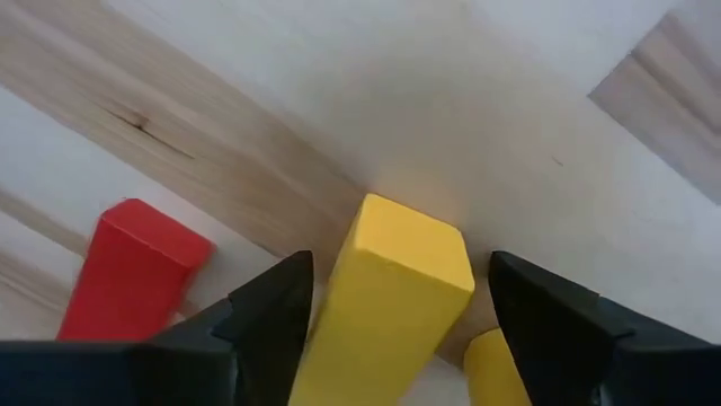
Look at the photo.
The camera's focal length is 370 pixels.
Question: If the red block at pixel (130,276) is going to bump into the yellow block at pixel (394,293) by moving sideways, it has to move which way in the picture, left or right?
Answer: Right

Question: If something were placed exactly halfway between the red block at pixel (130,276) and the yellow block at pixel (394,293), would it appear to the left of the red block at pixel (130,276)?
Answer: No

